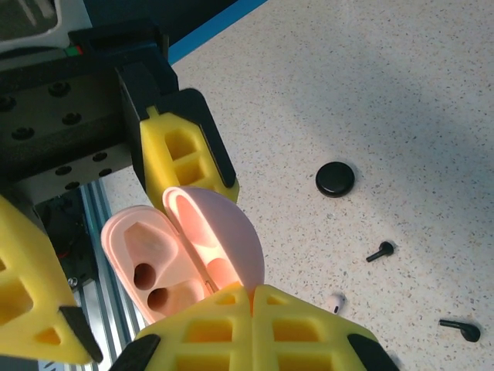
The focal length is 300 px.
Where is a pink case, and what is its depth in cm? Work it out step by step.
Pixel: (170, 262)
Endpoints: (115, 270), (251, 225)
Size in pixels = √((251 − 115)² + (270 − 225)²) = 143 px
True size ≈ 4.4 cm
Depth = focal length × true size ÷ size in pixels = 300 × 4.4 ÷ 143 = 9.2 cm
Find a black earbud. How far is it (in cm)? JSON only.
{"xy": [471, 331], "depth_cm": 28.2}
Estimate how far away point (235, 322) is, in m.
0.068
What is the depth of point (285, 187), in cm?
42.1
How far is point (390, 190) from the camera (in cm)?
37.4
